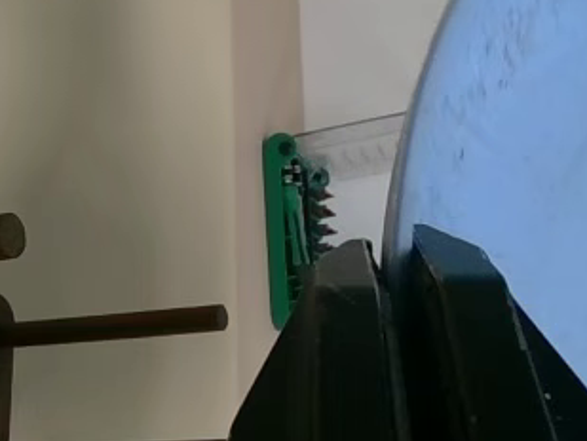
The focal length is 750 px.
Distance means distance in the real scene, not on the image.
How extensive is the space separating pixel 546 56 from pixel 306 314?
75 millimetres

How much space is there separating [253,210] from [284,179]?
0.045 metres

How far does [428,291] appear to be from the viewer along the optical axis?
0.077 metres

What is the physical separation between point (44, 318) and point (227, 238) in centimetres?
19.6

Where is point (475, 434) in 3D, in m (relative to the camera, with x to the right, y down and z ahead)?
(0.015, 0.018, 0.063)

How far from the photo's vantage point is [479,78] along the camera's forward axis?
0.383 ft

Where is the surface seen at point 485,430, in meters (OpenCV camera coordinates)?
(0.016, 0.018, 0.063)

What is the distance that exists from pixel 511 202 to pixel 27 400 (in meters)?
0.201

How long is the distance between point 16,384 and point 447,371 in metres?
0.222

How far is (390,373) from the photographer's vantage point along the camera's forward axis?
7.1 cm

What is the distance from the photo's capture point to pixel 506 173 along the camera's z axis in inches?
4.70

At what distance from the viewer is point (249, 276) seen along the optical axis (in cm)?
49.3

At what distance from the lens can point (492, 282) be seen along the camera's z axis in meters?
0.076

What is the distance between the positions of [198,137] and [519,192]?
1.081 feet

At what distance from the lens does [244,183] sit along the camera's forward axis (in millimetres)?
502

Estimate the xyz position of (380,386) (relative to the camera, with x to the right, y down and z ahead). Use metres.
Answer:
(0.008, 0.015, 0.068)

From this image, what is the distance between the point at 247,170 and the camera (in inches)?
20.24

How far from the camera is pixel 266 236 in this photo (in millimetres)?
540
